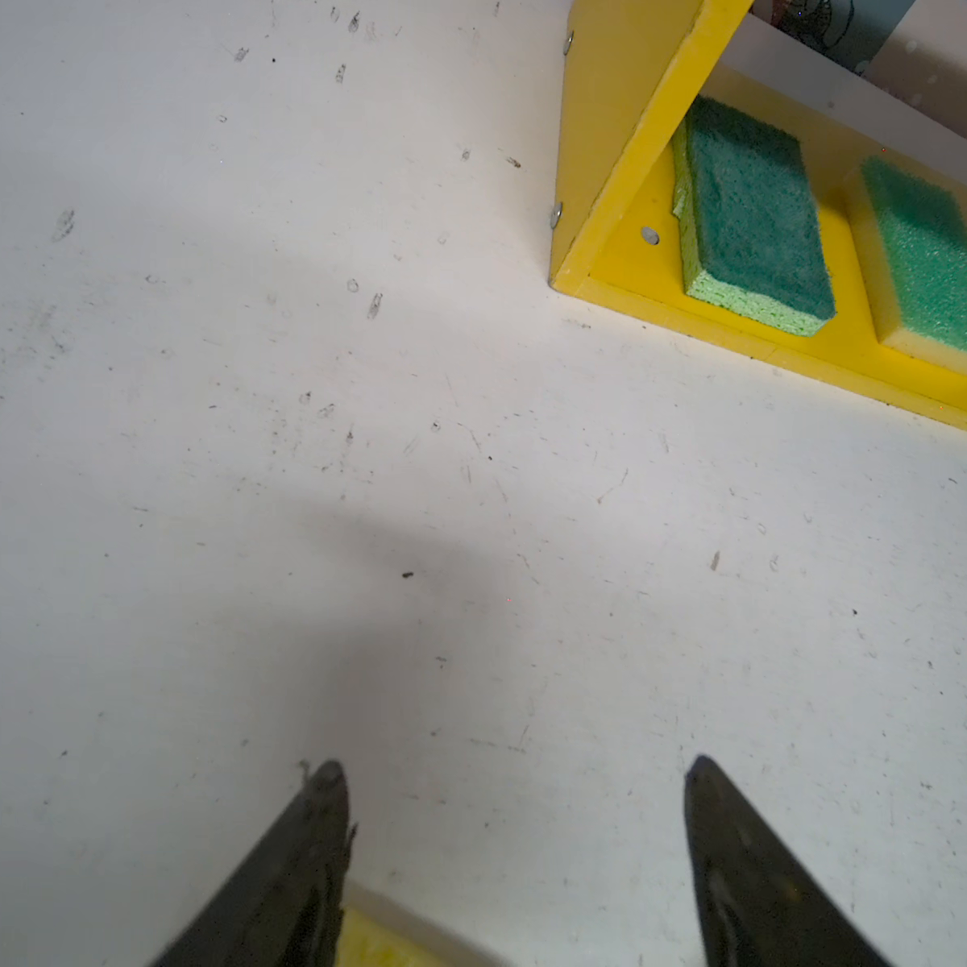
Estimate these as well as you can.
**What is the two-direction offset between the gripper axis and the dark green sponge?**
0.110 metres right and 0.073 metres up

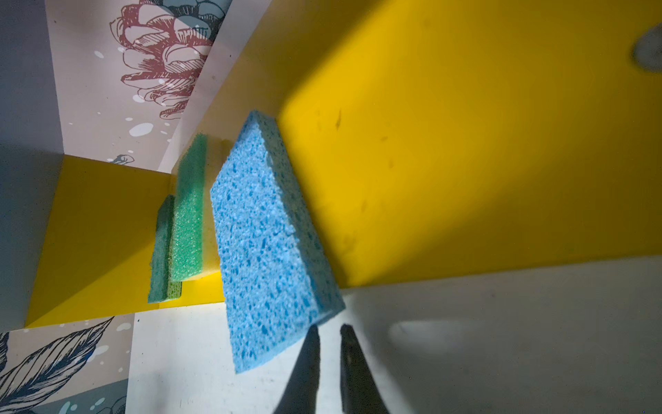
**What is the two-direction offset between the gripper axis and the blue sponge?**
0.032 metres left and 0.021 metres up

